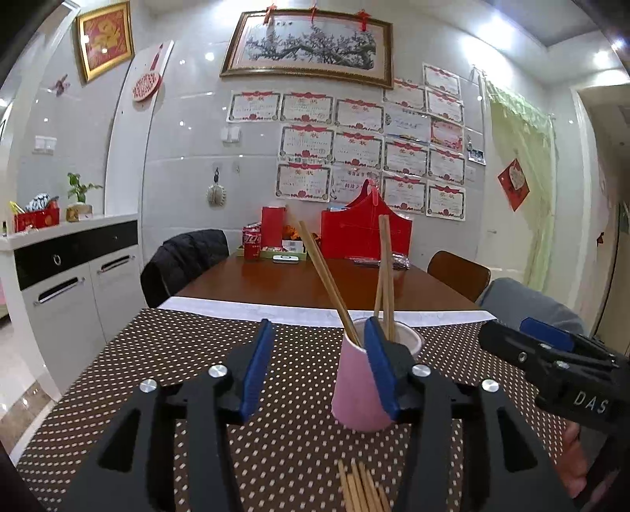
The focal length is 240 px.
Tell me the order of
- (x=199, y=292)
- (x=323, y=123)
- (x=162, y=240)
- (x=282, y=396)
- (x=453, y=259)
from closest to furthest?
(x=282, y=396), (x=199, y=292), (x=453, y=259), (x=323, y=123), (x=162, y=240)

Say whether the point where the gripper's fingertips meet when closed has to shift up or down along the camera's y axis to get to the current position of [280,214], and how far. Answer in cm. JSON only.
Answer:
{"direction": "up", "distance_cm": 25.7}

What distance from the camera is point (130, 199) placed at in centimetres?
109.0

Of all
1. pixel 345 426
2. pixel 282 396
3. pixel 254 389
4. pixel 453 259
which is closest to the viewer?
pixel 254 389

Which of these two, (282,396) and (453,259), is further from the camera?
(453,259)

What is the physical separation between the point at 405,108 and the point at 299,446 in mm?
1468

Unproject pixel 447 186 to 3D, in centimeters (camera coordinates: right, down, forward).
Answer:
(74.8, -44.5, 120.3)

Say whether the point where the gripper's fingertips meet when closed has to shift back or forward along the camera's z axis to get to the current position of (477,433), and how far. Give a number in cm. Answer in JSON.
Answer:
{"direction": "back", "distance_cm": 8.0}

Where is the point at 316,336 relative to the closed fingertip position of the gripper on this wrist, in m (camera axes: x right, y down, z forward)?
(-0.001, 0.093, 0.282)

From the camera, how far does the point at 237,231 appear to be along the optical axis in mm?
1207

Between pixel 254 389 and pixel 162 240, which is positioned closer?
pixel 254 389

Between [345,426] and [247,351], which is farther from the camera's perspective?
[345,426]

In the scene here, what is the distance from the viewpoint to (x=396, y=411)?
0.066 metres

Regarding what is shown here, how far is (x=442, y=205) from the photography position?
4.026 ft

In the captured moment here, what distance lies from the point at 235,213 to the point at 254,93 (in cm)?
67.1

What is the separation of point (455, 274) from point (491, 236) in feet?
2.604

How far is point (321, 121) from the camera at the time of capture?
1093mm

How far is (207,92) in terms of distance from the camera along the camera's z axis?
3.285 ft

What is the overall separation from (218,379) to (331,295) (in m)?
0.174

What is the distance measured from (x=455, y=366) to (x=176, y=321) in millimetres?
491

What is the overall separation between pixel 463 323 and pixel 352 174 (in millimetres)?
924

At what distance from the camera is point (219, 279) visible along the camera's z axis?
0.647 metres

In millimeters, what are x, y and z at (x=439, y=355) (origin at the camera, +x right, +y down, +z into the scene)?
(211, 159, 361)

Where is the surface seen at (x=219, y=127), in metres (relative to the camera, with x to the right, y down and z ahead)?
(-0.521, -0.722, 1.065)

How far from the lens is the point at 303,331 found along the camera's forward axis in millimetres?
424

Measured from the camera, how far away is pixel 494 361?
0.325 meters

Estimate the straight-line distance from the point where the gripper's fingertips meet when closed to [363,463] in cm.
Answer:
16.9
